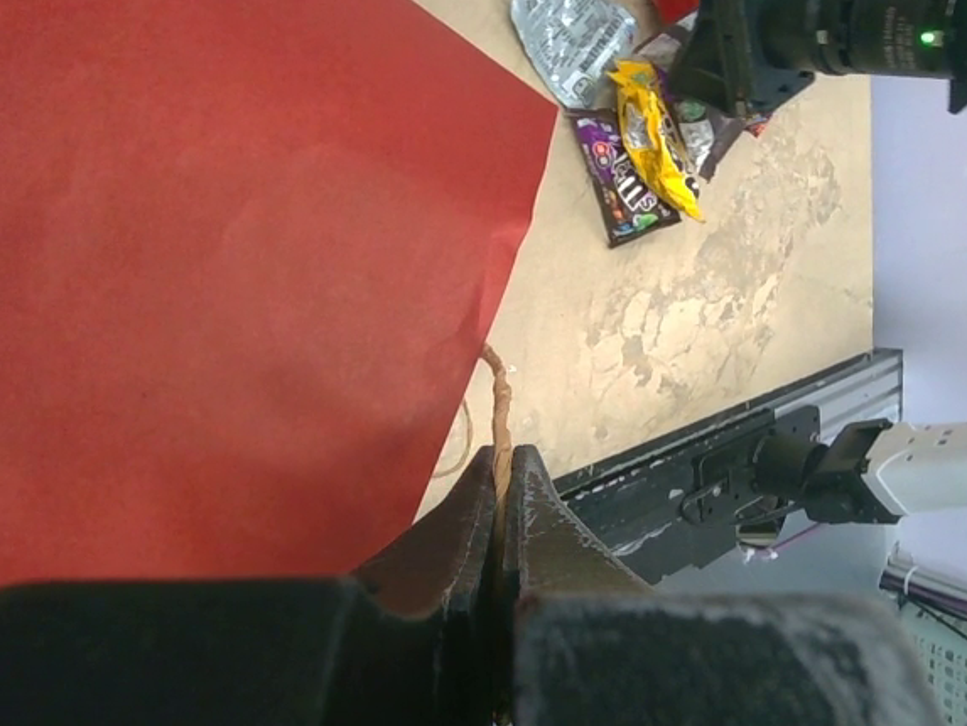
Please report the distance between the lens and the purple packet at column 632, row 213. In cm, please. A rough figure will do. 50
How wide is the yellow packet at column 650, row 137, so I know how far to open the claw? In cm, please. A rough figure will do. 4
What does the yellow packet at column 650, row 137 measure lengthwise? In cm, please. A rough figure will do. 12
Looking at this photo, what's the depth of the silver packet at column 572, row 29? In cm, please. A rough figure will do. 47
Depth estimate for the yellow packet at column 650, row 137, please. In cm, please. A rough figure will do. 47
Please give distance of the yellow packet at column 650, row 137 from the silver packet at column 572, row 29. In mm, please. 97
